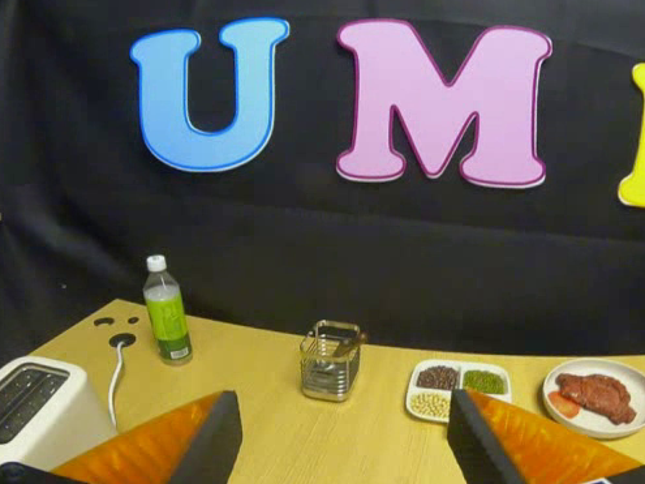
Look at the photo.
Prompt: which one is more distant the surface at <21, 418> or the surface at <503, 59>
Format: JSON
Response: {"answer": "surface at <503, 59>"}

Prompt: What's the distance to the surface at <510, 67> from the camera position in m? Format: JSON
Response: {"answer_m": 0.583}

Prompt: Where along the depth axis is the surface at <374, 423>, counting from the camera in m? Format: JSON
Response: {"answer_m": 0.526}

